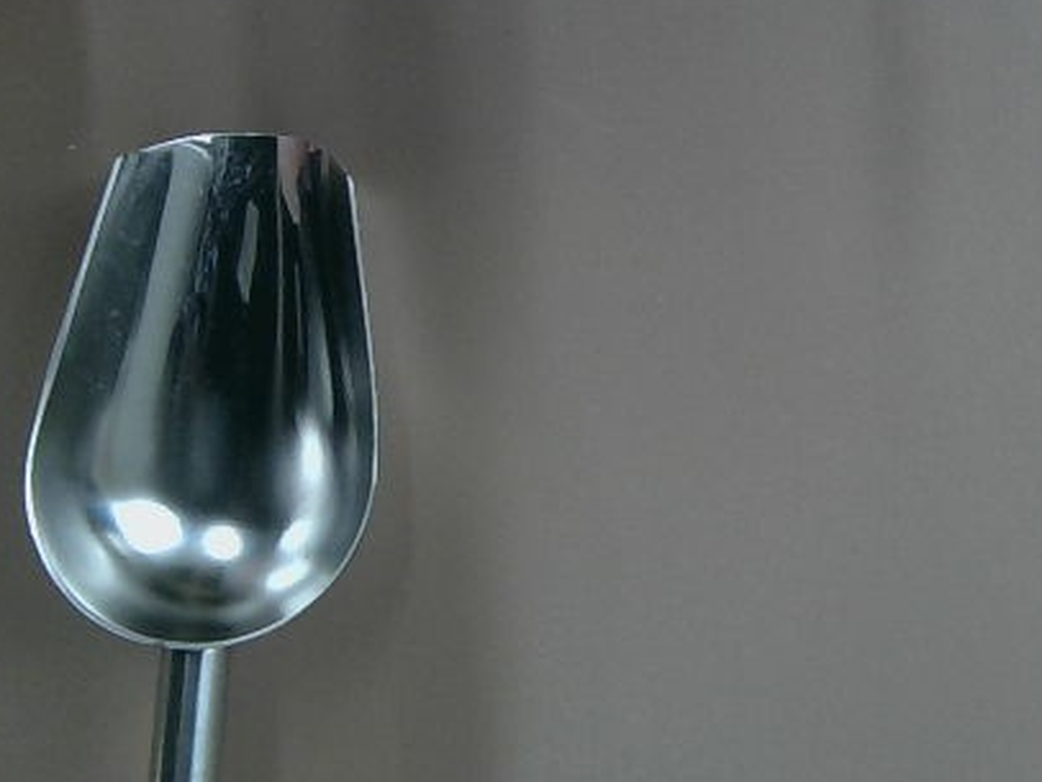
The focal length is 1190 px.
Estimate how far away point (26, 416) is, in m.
0.37
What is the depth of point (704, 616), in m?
0.37
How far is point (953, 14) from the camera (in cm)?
35.4
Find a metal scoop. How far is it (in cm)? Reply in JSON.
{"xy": [211, 426], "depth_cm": 33.7}
